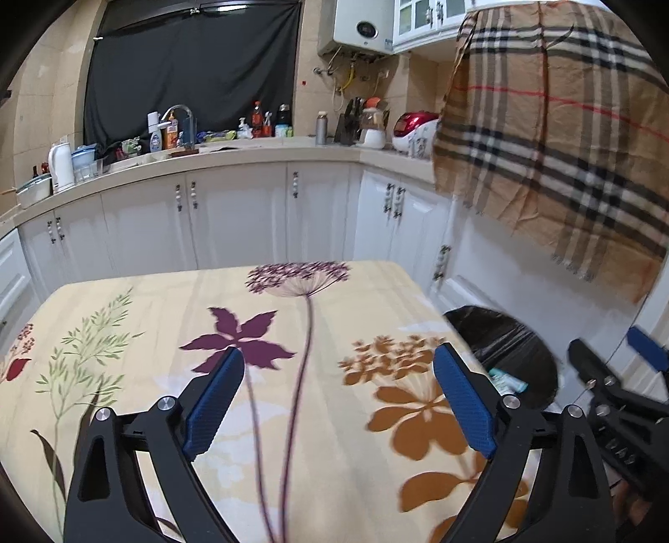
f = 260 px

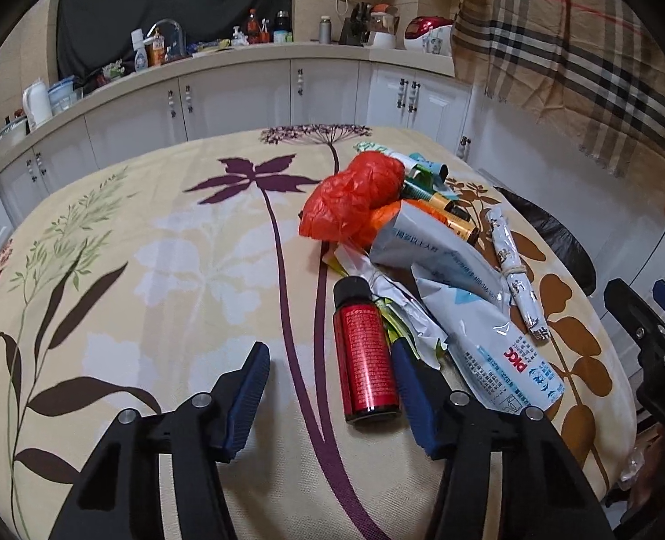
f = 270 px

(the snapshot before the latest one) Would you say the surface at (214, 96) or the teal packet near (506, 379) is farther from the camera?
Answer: surface at (214, 96)
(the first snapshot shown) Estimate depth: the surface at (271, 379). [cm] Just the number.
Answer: 24.0
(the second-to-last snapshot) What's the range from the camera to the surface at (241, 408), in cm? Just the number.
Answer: 20.6
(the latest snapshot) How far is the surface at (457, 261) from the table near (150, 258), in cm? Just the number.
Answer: 20.3
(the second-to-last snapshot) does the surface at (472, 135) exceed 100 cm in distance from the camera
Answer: nope
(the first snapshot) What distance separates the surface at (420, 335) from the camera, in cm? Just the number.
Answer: 30.6
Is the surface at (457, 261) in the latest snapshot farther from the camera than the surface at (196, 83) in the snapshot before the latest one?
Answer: nope
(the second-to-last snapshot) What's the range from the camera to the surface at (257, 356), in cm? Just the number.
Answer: 26.4
